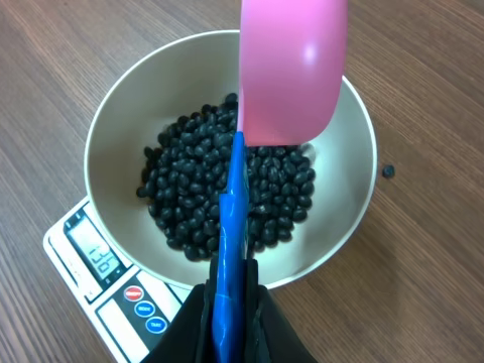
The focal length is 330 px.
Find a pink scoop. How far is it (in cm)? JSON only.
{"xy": [293, 29], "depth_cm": 11.3}
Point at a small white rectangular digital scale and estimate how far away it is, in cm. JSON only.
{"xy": [130, 304], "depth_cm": 24.1}
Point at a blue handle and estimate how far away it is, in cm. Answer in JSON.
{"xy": [233, 201], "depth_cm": 9.4}
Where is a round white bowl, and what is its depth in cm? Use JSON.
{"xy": [182, 79], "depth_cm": 23.8}
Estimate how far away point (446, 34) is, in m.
0.34
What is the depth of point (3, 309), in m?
0.26
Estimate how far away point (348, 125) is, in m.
0.20
